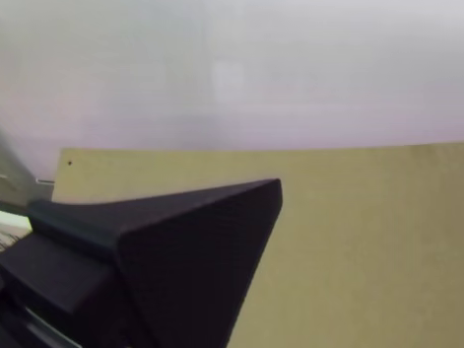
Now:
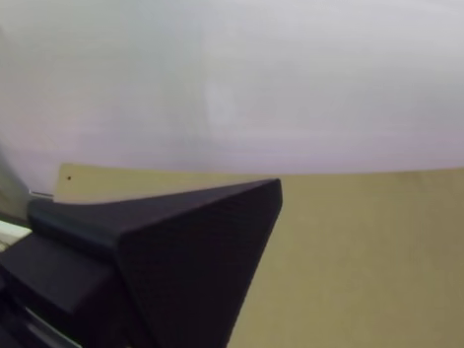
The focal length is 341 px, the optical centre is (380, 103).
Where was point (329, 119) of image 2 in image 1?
[338, 93]
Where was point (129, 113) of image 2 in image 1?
[132, 96]
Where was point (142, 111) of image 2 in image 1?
[145, 93]
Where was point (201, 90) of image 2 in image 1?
[204, 67]
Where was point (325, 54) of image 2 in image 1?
[332, 25]
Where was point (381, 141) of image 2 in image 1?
[393, 114]
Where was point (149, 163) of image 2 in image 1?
[155, 145]
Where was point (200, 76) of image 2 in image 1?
[202, 53]
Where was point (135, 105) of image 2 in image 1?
[137, 87]
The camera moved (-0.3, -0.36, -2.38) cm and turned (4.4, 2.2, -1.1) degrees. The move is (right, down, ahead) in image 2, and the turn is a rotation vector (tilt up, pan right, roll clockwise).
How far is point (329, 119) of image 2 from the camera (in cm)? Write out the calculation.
Match in image 1: (338, 93)
Lens distortion: small
Without the rotation = (338, 93) rotated by (-4.4, -2.2, 1.1) degrees = (325, 118)
Shift in x = 325 − 329 = -4 px, too small to triangulate
Depth ≈ 61.4 cm
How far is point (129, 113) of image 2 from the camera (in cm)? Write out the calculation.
Match in image 1: (132, 96)
Lens distortion: too large to triangulate
Depth ≈ 48.2 cm
